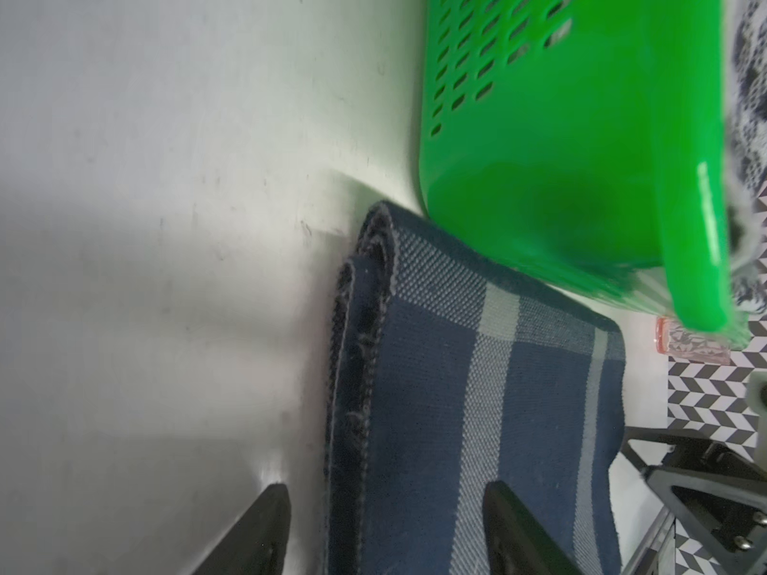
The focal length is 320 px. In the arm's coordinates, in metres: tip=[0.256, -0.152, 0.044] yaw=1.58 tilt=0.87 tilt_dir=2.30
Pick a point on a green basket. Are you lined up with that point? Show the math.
Green basket: at (572, 124)
Where the gripper would land if it went straight down: (329, 463)
Offset right in the image ~ 0.036 m
Offset up in the image ~ 0.094 m
Image right, in the arm's axes = (cos(yaw), sin(yaw)) = (cos(1.58), sin(1.58)) = (-0.009, 1.000)
Image up, in the arm's axes = (-sin(yaw), cos(yaw)) = (-1.000, -0.009)
Move = offset right * image right + offset up * image up = 0.036 * (-0.009, 1.000) + 0.094 * (-1.000, -0.009) = (-0.094, 0.035) m
New position = tip + move = (0.256, -0.152) + (-0.094, 0.035) = (0.162, -0.117) m
Distance to move = sqrt((-0.094)**2 + 0.035**2) = 0.100 m
Lined up (within 0.02 m)? 0.100 >= 0.02, so no
